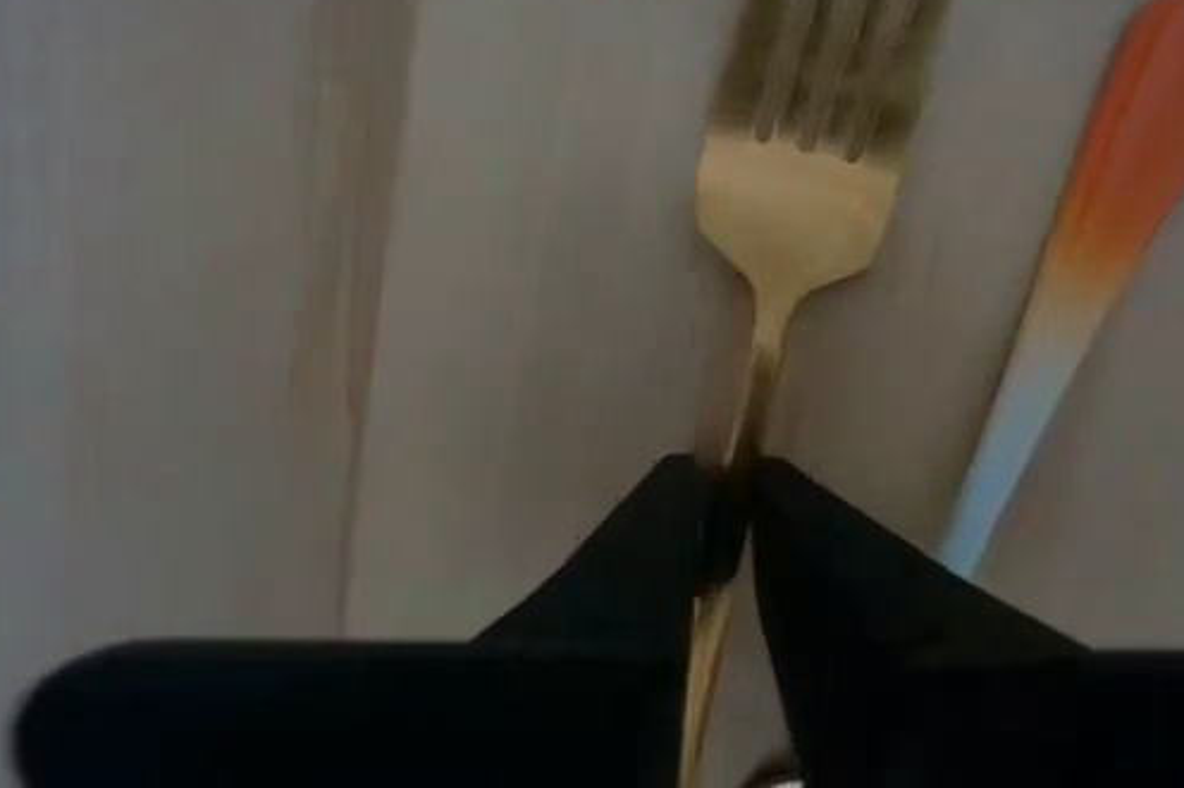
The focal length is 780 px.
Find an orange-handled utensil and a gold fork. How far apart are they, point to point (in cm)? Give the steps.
Orange-handled utensil: pixel (1099, 216), depth ≈ 10.3 cm
Gold fork: pixel (788, 168), depth ≈ 10.1 cm
Offset across the image ≈ 4.3 cm
Depth offset = 10.3 - 10.1 = 0.2 cm
Distance = sqrt(offset across the image^2 + depth offset^2) = sqrt(4.3^2 + 0.2^2) = 4.3 cm
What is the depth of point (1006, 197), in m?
0.103
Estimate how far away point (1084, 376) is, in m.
0.107
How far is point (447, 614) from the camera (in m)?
0.113
